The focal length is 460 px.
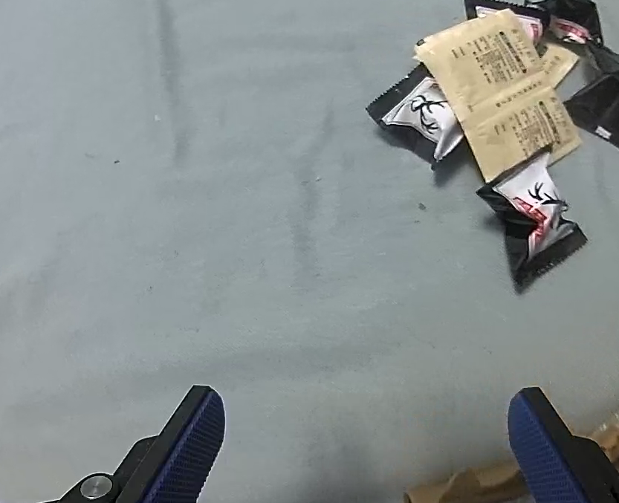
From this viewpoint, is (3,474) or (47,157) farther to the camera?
(47,157)

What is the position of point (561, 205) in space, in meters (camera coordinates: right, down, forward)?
(0.126, -0.024, 0.206)

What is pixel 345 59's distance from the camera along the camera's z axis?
11.13 inches

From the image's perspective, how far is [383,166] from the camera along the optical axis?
0.255 metres

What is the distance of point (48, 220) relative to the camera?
281 mm

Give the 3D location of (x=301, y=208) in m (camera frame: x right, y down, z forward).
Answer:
(-0.005, -0.024, 0.254)

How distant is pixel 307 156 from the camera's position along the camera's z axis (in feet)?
0.866

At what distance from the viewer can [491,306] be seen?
22.3 centimetres

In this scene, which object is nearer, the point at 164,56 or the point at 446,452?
the point at 446,452

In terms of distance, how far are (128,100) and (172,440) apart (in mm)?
278

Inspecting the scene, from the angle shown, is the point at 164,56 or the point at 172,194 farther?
the point at 164,56

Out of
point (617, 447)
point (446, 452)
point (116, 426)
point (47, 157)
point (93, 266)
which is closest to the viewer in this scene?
point (617, 447)

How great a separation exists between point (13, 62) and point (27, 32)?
1.56 inches

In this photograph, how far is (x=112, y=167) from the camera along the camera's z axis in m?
0.284

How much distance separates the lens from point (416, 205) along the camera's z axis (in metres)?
0.245

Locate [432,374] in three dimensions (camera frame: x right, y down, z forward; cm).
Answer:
(6.1, 6.2, 21.8)

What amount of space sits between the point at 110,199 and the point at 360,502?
23.2cm

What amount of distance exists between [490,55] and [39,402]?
34.3cm

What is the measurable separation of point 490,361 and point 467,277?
0.150 feet

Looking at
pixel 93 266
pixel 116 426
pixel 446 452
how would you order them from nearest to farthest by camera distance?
pixel 446 452 < pixel 116 426 < pixel 93 266

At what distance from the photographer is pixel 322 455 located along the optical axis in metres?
0.213

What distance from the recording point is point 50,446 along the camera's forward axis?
0.767 ft

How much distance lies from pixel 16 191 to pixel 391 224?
27.6 cm
